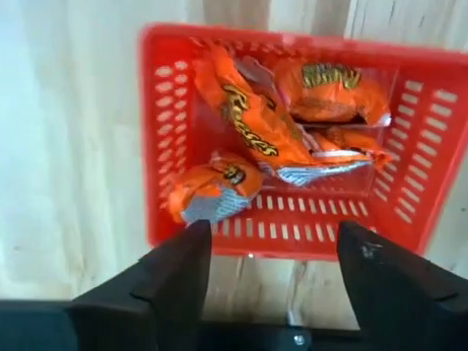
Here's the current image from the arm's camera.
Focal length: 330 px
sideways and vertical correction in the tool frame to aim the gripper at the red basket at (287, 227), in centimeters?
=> Right by 1.3 centimeters, down by 3.7 centimeters.
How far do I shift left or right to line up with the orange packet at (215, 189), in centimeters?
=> Left by 2.7 centimeters.
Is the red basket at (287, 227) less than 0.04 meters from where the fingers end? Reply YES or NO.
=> NO.
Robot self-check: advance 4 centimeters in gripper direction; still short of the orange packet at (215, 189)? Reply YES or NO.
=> YES.
